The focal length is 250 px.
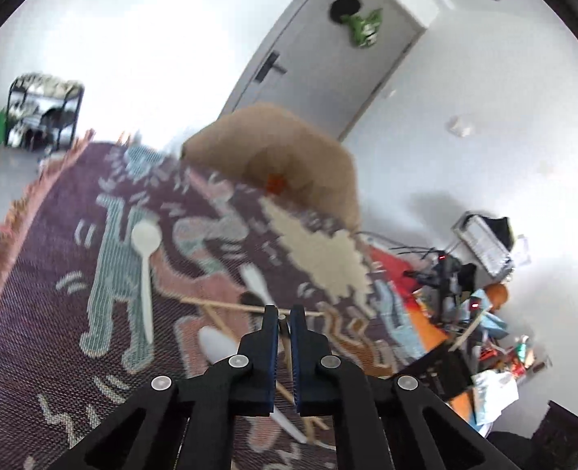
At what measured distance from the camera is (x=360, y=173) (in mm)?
1492

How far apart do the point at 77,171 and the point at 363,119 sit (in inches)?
69.00

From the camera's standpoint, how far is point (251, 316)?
273mm

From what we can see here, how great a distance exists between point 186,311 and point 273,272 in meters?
0.152

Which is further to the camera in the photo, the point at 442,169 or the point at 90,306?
the point at 442,169

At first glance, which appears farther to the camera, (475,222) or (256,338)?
(475,222)

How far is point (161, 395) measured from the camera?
5.8 centimetres

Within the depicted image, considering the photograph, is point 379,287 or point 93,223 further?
point 379,287

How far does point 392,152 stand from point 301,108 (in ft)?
2.212

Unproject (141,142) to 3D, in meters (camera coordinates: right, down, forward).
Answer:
(-0.992, -0.641, 1.400)

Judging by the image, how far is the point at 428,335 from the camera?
0.493m

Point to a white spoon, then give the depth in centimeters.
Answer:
(145, 266), 23.6 centimeters

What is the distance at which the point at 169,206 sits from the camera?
330 millimetres

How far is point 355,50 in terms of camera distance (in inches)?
51.03

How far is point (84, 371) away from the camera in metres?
0.125

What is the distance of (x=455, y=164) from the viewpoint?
93.1 centimetres

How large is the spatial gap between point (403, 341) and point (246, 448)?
1.174 feet

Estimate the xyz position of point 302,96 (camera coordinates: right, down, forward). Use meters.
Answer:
(0.096, -0.921, 1.484)
